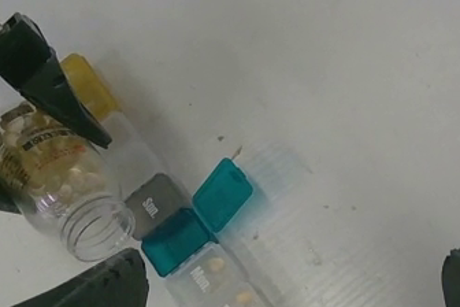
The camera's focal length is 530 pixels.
Where does the grey box at pixel x=159, y=198 sit laterally compared with the fingertips?
Answer: 9 cm to the left or so.
Distance of the grey box at pixel x=159, y=198 from the lens?
Answer: It's 33 cm away.
how far is the bottle at pixel x=59, y=181 in front of gripper along the direction its pointing
Answer: Around 9 cm to go.
